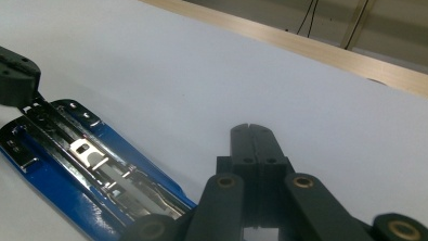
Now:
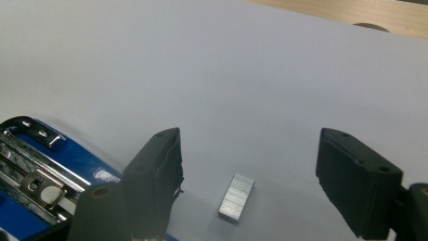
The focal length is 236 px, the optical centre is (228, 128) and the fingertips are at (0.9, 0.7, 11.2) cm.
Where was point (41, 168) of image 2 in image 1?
[87, 139]
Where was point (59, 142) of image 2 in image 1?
[98, 125]
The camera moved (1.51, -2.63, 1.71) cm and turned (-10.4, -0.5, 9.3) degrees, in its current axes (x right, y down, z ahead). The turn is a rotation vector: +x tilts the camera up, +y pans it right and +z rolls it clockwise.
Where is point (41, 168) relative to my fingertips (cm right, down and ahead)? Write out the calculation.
Same point in image 1: (87, 139)
Lens distortion: small
Corrected for the turn = (87, 139) rotated by (10.4, 0.5, -9.3) degrees = (90, 119)
Parallax in x = 90 - 41 = 49 px
Pixels from centre = 90 - 228 = -138 px
Depth = (focal length * move right - pixels from centre * move ahead) / parallax = (236 * 1.51 - (-138) * 1.71) / 49 = (356.36 - (-235.98)) / 49 = 592.34 / 49 = 12.1 cm
Right of the camera = (x - centre x) * depth / focal length = (41 - 228) * 12.1 / 236 = -9.6 cm
Down from the camera = (y - centre y) * depth / focal length = (168 - 128) * 12.1 / 236 = 2.1 cm
Offset = (right, down, depth) - fingertips = (-9.6, 2.1, 12.1) - (0.9, 0.7, 11.2) = (-10.5, 1.4, 0.9) cm
Between the fingers? no
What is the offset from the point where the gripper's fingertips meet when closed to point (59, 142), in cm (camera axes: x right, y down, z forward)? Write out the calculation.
Same point in image 1: (98, 125)
Lens distortion: small
Corrected for the turn = (98, 125) rotated by (10.4, 0.5, -9.3) degrees = (97, 103)
Parallax in y = 103 - 142 = -39 px
Pixels from centre = 103 - 128 = -25 px
Depth = (focal length * move down - pixels from centre * move ahead) / parallax = (236 * (-2.63) - (-25) * 1.71) / (-39) = (-620.68 - (-42.75)) / (-39) = -577.93 / (-39) = 14.8 cm
Right of the camera = (x - centre x) * depth / focal length = (59 - 228) * 14.8 / 236 = -10.6 cm
Down from the camera = (y - centre y) * depth / focal length = (142 - 128) * 14.8 / 236 = 0.9 cm
Offset = (right, down, depth) - fingertips = (-10.6, 0.9, 14.8) - (0.9, 0.7, 11.2) = (-11.5, 0.2, 3.6) cm
Between the fingers? no
